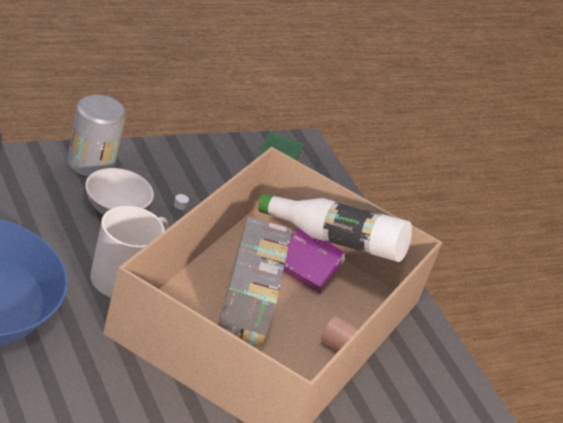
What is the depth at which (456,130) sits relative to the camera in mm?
4331

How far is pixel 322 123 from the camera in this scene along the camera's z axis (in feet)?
13.693

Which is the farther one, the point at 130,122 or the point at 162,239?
the point at 130,122

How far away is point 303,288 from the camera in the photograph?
6.763ft

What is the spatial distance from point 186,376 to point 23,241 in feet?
1.025

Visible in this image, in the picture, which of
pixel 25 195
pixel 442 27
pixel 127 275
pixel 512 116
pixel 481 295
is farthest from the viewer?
pixel 442 27

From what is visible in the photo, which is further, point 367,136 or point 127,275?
point 367,136

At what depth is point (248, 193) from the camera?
6.950 feet

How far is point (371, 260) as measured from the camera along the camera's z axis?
6.927 ft

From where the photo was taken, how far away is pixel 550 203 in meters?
4.145

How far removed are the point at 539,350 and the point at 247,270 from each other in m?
1.850

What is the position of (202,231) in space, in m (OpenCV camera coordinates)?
(-0.114, 0.029, 2.021)

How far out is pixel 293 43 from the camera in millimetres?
4500

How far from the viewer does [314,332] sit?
1.991 meters

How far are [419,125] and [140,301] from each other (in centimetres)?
258.0

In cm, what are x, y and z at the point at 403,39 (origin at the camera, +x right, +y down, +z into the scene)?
(41.2, -58.1, 470.5)

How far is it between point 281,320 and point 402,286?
18.6 cm
